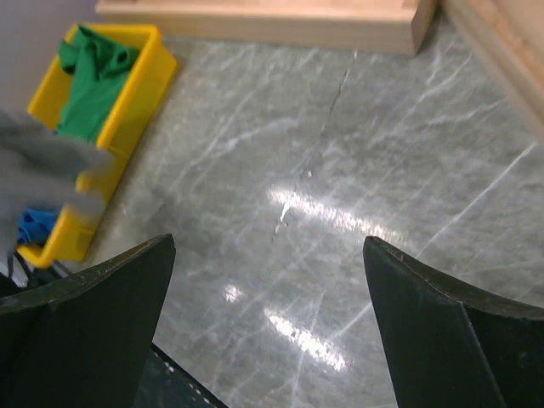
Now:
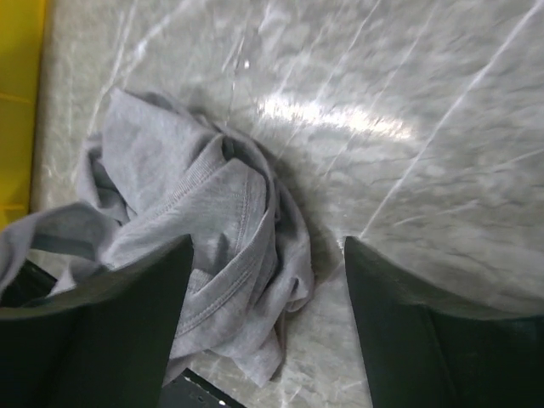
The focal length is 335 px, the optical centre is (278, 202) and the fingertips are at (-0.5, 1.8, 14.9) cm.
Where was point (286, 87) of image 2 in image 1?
[334, 195]
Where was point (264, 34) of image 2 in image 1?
[326, 158]
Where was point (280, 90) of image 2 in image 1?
[330, 195]
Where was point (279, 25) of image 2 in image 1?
[337, 156]
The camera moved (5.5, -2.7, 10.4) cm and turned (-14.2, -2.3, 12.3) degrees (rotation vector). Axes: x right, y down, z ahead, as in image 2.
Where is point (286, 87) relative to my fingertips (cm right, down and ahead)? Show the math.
In image 1: (334, 195)
Lens distortion: small
Without the rotation = (334, 195) rotated by (14.2, 2.3, -12.3) degrees = (338, 96)
Parallax in x = 338 - 286 = 52 px
Pixels from centre = 338 - 278 = 60 px
Depth = (focal length · move right - pixels from centre · move ahead) / parallax = (335 · 5.5 - 60 · 10.4) / 52 = (1842.5 - 624) / 52 = 1218.5 / 52 = 23.4 cm
Right of the camera = (x - centre x) · depth / focal length = (286 - 278) · 23.4 / 335 = 0.6 cm
Down from the camera = (y - centre y) · depth / focal length = (87 - 202) · 23.4 / 335 = -8.0 cm
From the fingertips = (right, down, depth) - fingertips = (0.6, -8.0, 23.4) - (-0.5, 1.8, 14.9) = (1.1, -9.8, 8.5) cm
Between the fingers? no
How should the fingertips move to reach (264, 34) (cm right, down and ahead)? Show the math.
In image 1: (326, 158)
Lens distortion: small
Without the rotation = (326, 158) rotated by (14.2, 2.3, -12.3) degrees = (323, 57)
Parallax in x = 323 - 264 = 59 px
Pixels from centre = 323 - 278 = 45 px
Depth = (focal length · move right - pixels from centre · move ahead) / parallax = (335 · 5.5 - 45 · 10.4) / 59 = (1842.5 - 468) / 59 = 1374.5 / 59 = 23.3 cm
Right of the camera = (x - centre x) · depth / focal length = (264 - 278) · 23.3 / 335 = -1.0 cm
Down from the camera = (y - centre y) · depth / focal length = (34 - 202) · 23.3 / 335 = -11.7 cm
From the fingertips = (right, down, depth) - fingertips = (-1.0, -11.7, 23.3) - (-0.5, 1.8, 14.9) = (-0.5, -13.5, 8.4) cm
Between the fingers? no
